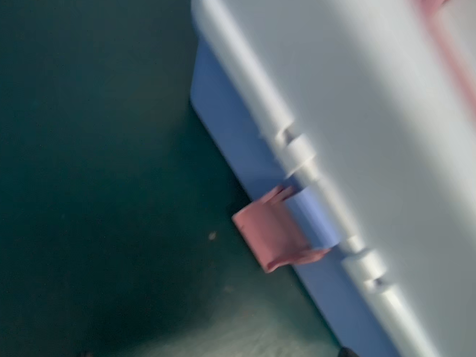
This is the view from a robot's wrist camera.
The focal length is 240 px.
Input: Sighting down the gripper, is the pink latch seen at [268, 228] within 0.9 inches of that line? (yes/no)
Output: no
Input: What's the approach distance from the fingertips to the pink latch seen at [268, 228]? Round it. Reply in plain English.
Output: The axial distance from the jaws to the pink latch seen at [268, 228] is 4 inches.
